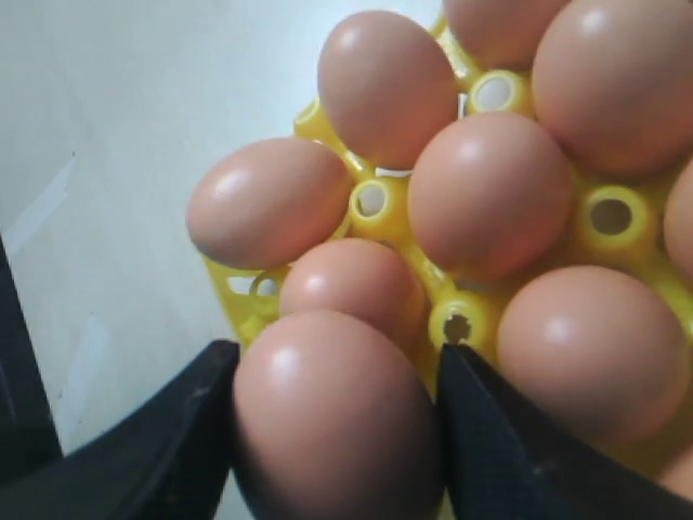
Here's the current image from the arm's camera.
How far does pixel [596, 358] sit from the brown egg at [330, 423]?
Somewhere around 0.057 metres.
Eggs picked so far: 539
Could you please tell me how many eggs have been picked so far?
539 eggs
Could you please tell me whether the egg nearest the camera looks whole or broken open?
Whole
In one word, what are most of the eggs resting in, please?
Tray
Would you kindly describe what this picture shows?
A dark gripper is at an egg in front of a yellow tray holding several brown eggs, on a pale surface.
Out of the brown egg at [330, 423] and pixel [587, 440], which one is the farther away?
pixel [587, 440]
